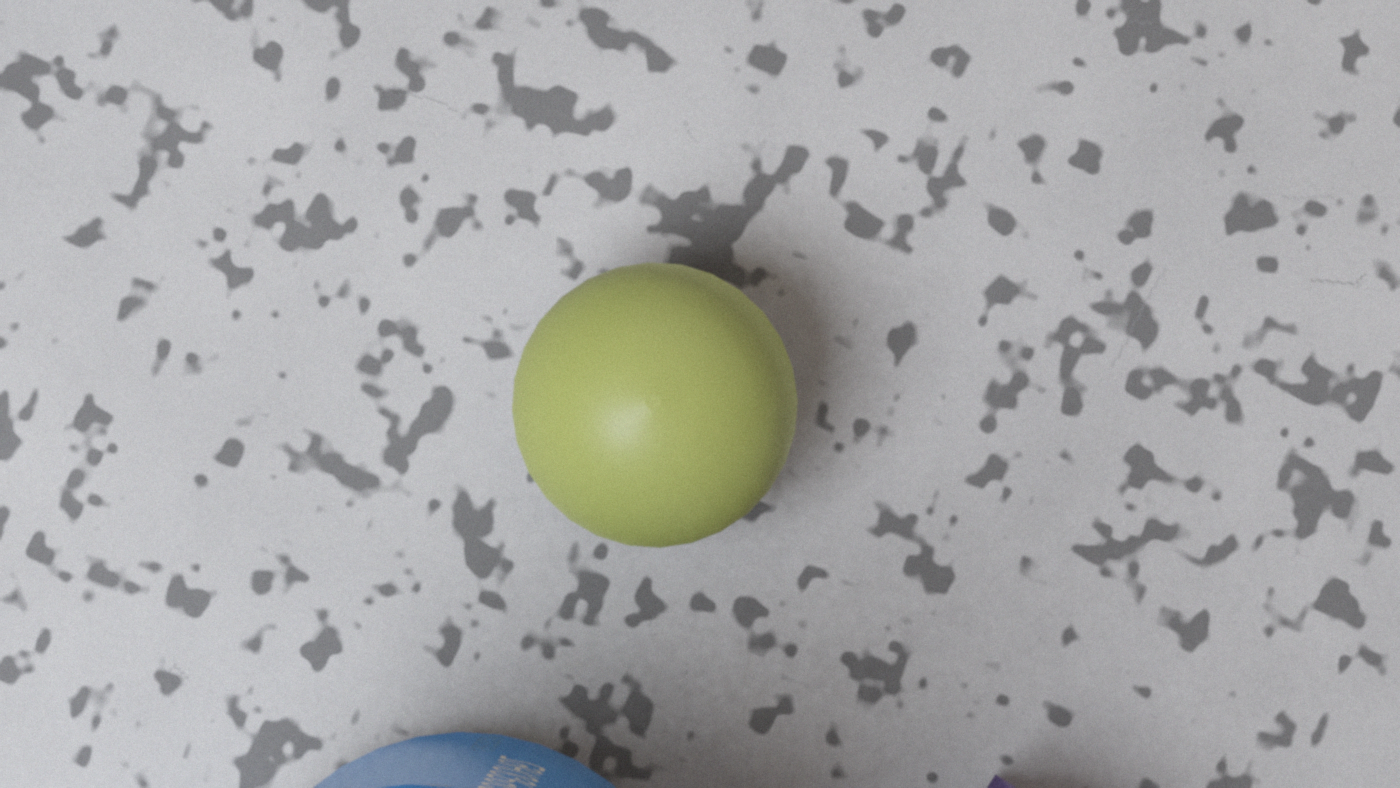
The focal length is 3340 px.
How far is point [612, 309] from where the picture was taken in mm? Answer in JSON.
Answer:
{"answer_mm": 476}
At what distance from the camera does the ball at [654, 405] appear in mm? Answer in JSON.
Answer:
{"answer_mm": 470}
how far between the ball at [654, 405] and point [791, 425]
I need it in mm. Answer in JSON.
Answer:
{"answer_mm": 25}
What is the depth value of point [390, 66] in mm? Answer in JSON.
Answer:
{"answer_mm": 514}
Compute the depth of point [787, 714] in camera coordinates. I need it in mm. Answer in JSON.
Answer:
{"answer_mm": 511}
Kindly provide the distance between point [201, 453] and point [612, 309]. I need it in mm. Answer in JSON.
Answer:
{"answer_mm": 76}
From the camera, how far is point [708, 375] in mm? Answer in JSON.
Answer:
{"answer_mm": 472}
